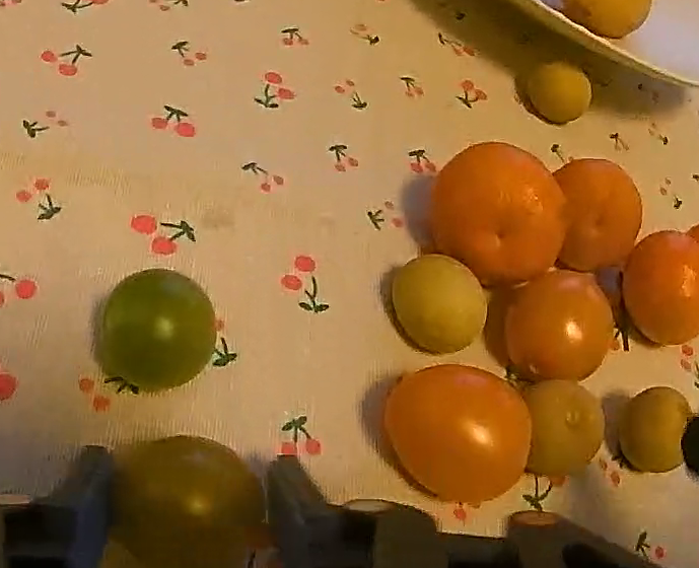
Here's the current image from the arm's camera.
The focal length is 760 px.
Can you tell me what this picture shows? Orange, yellowish and green round fruits lie on a pale patterned cloth near the edge of a plate, with dark gripper jaws at the bottom of the view.
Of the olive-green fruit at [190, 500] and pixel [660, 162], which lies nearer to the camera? the olive-green fruit at [190, 500]
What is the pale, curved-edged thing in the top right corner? It looks like the edge of a white plate or dish.
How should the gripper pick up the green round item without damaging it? Gently, around its sides
